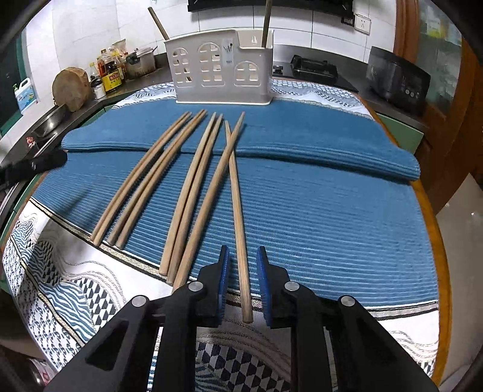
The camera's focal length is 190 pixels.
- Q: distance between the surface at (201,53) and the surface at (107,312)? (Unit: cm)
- 36.4 centimeters.
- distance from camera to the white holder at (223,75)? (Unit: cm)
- 25.6 centimeters.
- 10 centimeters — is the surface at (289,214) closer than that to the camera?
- No.
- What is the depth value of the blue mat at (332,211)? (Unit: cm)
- 15.6 centimeters.
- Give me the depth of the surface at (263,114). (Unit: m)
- 0.265 meters.
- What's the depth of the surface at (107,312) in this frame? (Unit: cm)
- 10.3 centimeters.
